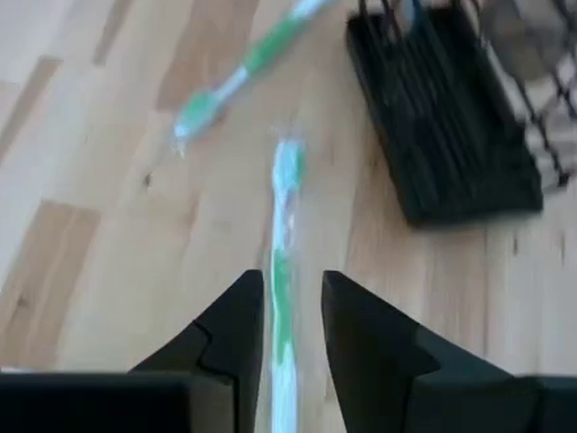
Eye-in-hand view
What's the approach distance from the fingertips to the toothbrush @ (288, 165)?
Close to 15.5 centimeters.
